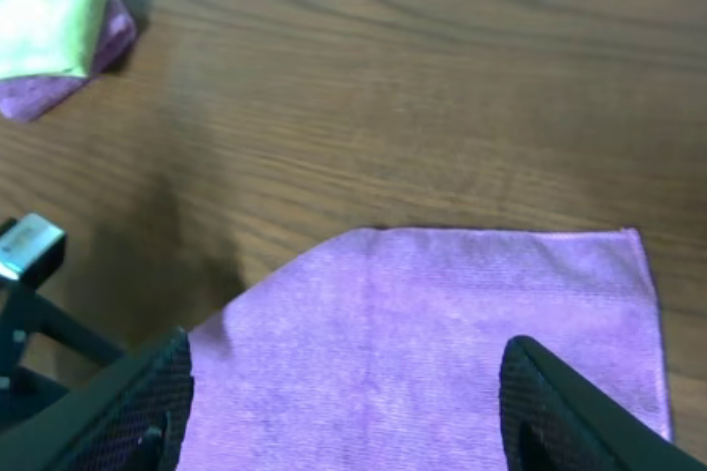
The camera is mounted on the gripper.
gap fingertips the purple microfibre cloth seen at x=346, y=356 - 9 inches.
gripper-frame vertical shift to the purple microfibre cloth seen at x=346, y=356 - Down 6 inches.
